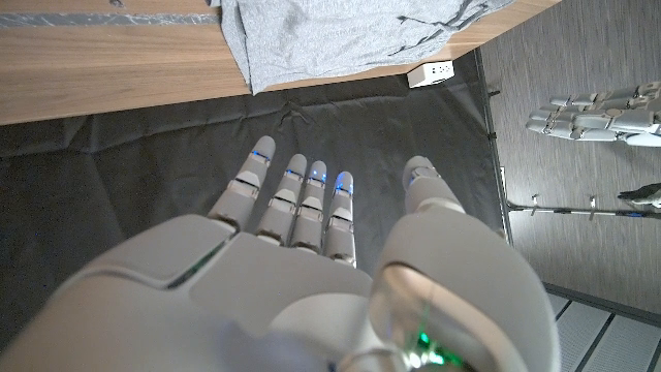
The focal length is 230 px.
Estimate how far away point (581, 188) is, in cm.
148.3
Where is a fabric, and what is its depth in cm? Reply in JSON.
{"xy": [296, 39], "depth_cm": 35.6}
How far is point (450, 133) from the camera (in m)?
0.84
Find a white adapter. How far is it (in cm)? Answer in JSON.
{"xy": [432, 72], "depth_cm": 72.4}
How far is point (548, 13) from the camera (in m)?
1.42
